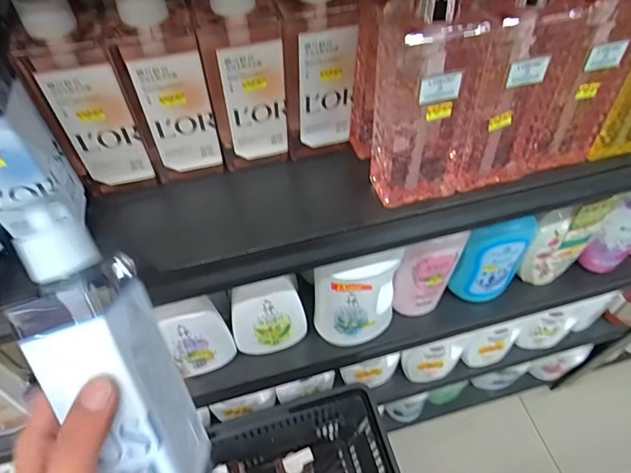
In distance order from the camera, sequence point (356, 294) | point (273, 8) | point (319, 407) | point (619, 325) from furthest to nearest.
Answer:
point (619, 325)
point (319, 407)
point (356, 294)
point (273, 8)

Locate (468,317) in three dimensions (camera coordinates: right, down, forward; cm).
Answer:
(27.7, 14.5, 82.8)

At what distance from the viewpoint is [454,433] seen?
153.2 cm

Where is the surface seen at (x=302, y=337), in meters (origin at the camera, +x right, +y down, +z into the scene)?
(-0.021, 0.158, 0.717)

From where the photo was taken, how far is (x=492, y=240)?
25.12 inches

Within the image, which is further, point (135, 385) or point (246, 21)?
point (246, 21)

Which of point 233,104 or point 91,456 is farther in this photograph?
point 233,104

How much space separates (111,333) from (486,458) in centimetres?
156.9

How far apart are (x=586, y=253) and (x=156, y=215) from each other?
68.6 centimetres

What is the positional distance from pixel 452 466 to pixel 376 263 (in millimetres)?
1251

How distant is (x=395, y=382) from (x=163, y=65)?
0.911 meters

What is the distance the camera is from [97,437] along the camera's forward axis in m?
0.240

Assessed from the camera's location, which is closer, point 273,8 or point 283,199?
point 273,8

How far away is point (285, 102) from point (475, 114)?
17.2 cm

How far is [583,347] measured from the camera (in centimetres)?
124.1

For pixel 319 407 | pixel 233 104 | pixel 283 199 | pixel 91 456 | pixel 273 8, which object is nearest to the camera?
pixel 91 456

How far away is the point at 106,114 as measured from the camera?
1.263ft

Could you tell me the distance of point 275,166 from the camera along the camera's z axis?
19.84 inches

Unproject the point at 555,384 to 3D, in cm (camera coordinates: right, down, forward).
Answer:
(79.6, 48.8, 152.3)

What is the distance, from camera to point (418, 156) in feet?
1.345

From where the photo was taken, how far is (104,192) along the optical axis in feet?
1.574

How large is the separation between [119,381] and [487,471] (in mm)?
1575

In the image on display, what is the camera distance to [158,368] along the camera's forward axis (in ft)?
0.947
